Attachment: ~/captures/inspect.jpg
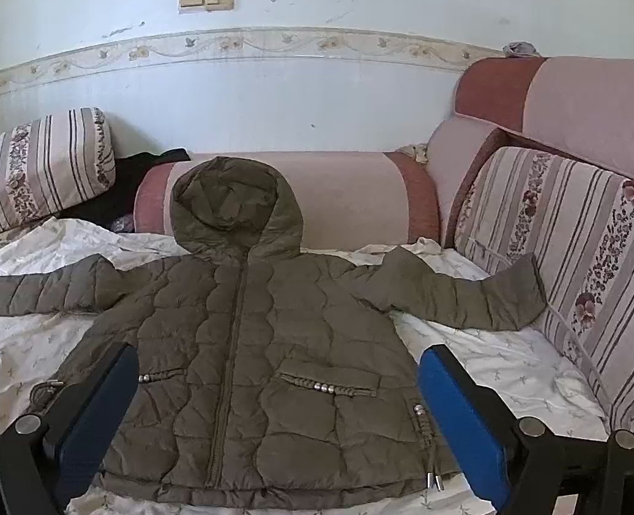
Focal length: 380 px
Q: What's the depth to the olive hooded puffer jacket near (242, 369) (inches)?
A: 21.3 in.
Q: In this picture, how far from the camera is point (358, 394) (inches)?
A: 20.3 in.
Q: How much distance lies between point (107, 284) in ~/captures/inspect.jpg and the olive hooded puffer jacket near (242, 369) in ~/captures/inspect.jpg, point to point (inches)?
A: 14.3 in.
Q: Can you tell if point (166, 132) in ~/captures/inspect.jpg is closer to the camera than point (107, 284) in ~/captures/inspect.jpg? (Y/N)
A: N.
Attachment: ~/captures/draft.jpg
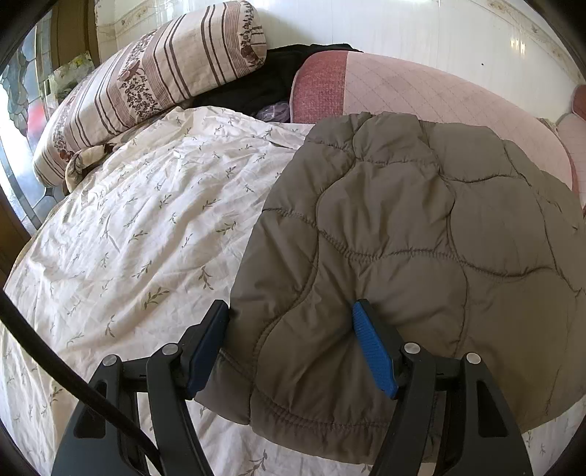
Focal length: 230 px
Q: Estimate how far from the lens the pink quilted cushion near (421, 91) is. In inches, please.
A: 10.8 in.
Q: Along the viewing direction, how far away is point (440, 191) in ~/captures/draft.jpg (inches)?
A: 5.4 in.
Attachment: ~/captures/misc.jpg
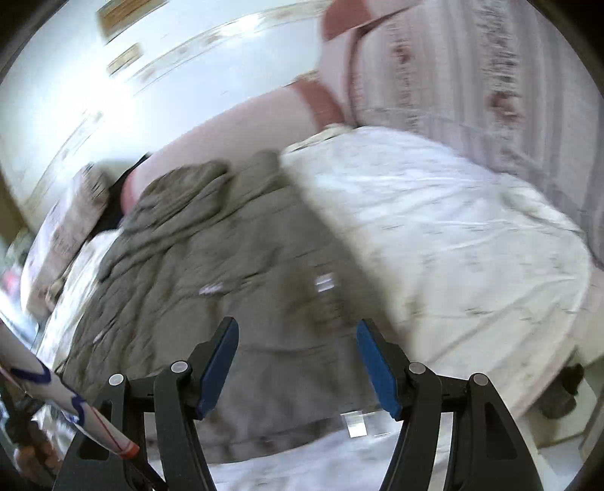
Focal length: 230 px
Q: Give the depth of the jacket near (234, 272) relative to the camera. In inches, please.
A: 9.4 in.
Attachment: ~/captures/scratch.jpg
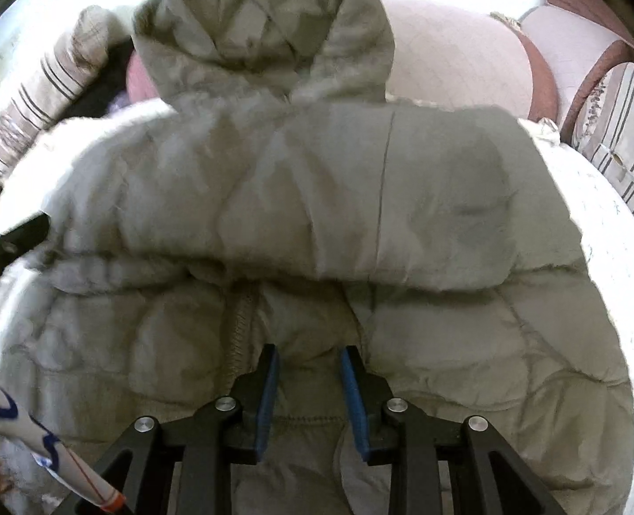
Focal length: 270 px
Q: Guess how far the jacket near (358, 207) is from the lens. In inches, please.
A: 4.9 in.
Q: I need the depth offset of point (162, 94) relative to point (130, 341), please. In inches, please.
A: 4.9 in.
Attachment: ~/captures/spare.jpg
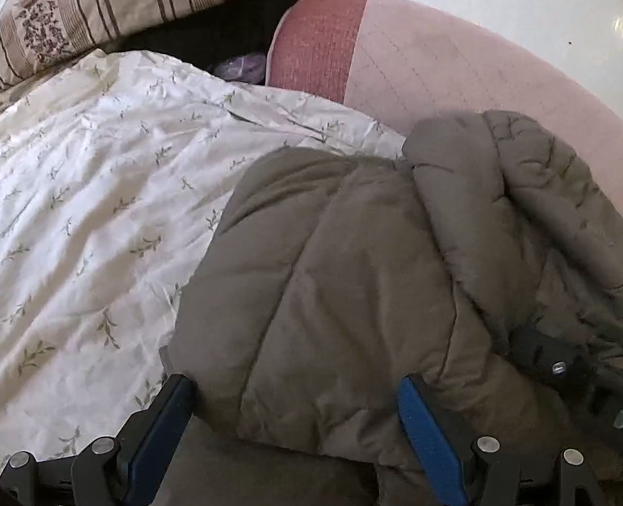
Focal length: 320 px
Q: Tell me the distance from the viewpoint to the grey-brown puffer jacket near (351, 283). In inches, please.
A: 5.0 in.
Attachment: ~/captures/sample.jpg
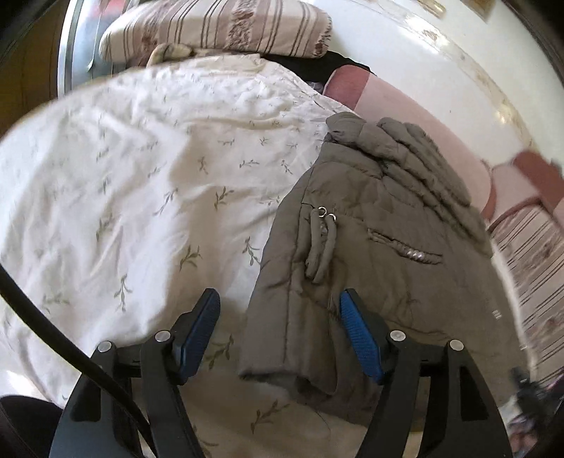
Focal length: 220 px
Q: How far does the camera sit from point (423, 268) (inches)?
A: 7.7 in.
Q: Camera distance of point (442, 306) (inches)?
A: 6.4 in.
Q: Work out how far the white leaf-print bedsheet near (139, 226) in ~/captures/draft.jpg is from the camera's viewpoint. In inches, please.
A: 9.4 in.
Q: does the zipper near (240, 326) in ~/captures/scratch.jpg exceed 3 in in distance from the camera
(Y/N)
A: Y.
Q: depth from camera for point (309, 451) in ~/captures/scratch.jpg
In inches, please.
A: 4.1 in.
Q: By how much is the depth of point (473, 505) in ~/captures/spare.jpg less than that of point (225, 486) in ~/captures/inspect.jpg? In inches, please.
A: 12.2 in.
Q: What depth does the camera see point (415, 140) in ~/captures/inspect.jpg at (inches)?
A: 47.8 in.
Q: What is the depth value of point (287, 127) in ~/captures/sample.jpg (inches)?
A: 13.5 in.
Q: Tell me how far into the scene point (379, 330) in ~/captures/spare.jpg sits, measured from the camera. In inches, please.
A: 4.5 in.
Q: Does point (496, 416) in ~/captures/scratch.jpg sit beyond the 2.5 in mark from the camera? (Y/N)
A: Y.
